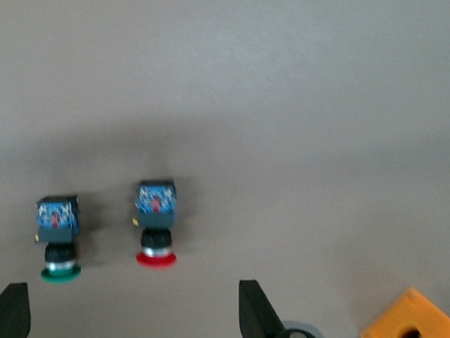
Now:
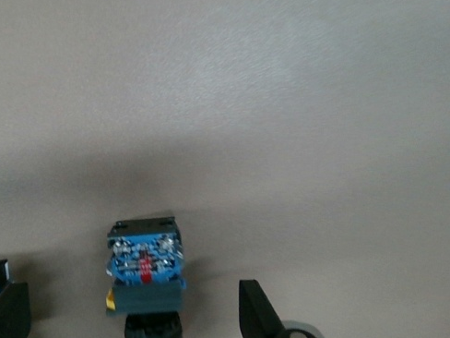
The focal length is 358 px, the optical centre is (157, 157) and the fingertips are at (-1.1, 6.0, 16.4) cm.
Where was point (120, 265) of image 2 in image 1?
[142, 201]
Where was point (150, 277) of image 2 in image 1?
[158, 210]
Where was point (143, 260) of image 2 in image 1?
[154, 200]
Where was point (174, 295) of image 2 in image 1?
[170, 220]
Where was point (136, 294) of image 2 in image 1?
[150, 217]
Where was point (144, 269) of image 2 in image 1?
[155, 205]
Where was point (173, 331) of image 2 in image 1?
[167, 239]
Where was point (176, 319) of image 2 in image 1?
[169, 233]
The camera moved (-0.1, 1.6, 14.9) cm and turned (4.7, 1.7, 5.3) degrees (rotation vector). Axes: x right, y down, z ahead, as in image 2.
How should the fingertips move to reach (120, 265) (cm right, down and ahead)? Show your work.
In image 1: (142, 201)
Lens distortion: small
Corrected for the turn = (142, 201) rotated by (-4.7, -1.7, -5.3) degrees = (137, 233)
Parallax in y = 233 - 265 = -32 px
Pixels from centre = 233 - 157 = 76 px
Depth = (focal length * move down - pixels from centre * move ahead) / parallax = (358 * 1.6 - 76 * 14.9) / (-32) = (572.8 - 1132.4) / (-32) = -559.6 / (-32) = 17.5 cm
Right of the camera = (x - centre x) * depth / focal length = (120 - 157) * 17.5 / 358 = -1.8 cm
Down from the camera = (y - centre y) * depth / focal length = (265 - 157) * 17.5 / 358 = 5.3 cm
From the fingertips = (right, down, depth) - fingertips = (-1.8, 5.3, 17.5) - (-1.1, 6.0, 16.4) = (-0.7, -0.7, 1.1) cm
Between the fingers? maybe
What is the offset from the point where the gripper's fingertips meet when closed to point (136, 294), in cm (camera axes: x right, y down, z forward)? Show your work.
In image 1: (150, 217)
Lens distortion: small
Corrected for the turn = (150, 217) rotated by (-4.7, -1.7, -5.3) degrees = (146, 249)
Parallax in y = 249 - 294 = -45 px
Pixels from centre = 249 - 157 = 92 px
Depth = (focal length * move down - pixels from centre * move ahead) / parallax = (358 * 1.6 - 92 * 14.9) / (-45) = (572.8 - 1370.8) / (-45) = -798 / (-45) = 17.7 cm
Right of the camera = (x - centre x) * depth / focal length = (136 - 157) * 17.7 / 358 = -1.0 cm
Down from the camera = (y - centre y) * depth / focal length = (294 - 157) * 17.7 / 358 = 6.8 cm
From the fingertips = (right, down, depth) - fingertips = (-1.0, 6.8, 17.7) - (-1.1, 6.0, 16.4) = (0.1, 0.8, 1.3) cm
Between the fingers? maybe
